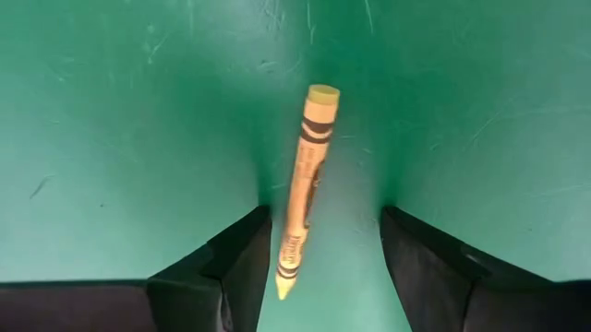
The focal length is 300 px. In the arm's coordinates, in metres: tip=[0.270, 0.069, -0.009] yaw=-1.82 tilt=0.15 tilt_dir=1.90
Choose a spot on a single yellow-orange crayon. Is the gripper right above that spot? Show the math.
Single yellow-orange crayon: pixel (305, 193)
Spot straight below the gripper: (325, 220)
Gap right in the picture ≈ -0.008 m
Gap up in the picture ≈ 0.014 m
Picture right, in the arm's axes = (cos(yaw), sin(yaw)) = (cos(-1.82), sin(-1.82)) = (-0.247, -0.969)
Picture up, in the arm's axes = (-sin(yaw), cos(yaw)) = (0.969, -0.247)
Move = gap right × picture right + gap up × picture up = -0.008 × (-0.247, -0.969) + 0.014 × (0.969, -0.247) = (0.016, 0.004) m
New position = tip + move = (0.270, 0.069) + (0.016, 0.004) = (0.286, 0.073) m
Length of the move = √(0.016² + 0.004²) = 0.016 m
Lined up (within 0.02 m)? 0.016 < 0.02, so yes
